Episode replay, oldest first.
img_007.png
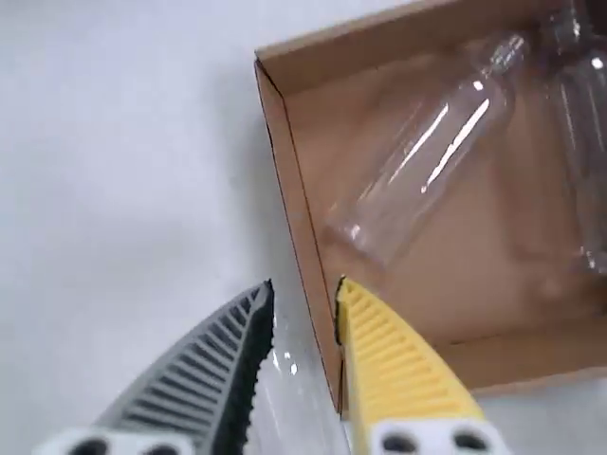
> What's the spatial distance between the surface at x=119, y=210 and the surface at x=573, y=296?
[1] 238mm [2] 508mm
1
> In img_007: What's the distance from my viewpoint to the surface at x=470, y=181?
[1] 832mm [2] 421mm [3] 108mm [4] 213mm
4
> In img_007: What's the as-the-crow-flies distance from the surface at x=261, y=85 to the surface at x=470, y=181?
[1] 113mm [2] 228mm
1
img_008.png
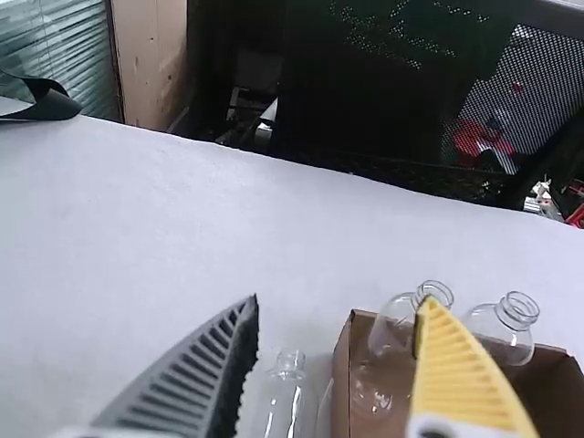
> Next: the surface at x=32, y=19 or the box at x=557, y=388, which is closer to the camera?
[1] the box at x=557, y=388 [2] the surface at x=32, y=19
1
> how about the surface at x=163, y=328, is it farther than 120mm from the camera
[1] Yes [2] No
1
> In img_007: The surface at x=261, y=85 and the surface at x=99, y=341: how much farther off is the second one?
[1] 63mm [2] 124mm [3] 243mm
1
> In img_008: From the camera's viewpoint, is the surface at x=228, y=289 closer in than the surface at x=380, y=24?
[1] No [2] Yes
2
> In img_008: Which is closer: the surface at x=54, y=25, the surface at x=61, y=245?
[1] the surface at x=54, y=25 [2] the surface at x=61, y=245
2
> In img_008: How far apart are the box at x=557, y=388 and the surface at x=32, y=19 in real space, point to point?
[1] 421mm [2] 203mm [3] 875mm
3
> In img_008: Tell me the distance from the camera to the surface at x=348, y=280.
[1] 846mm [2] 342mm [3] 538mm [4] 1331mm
2
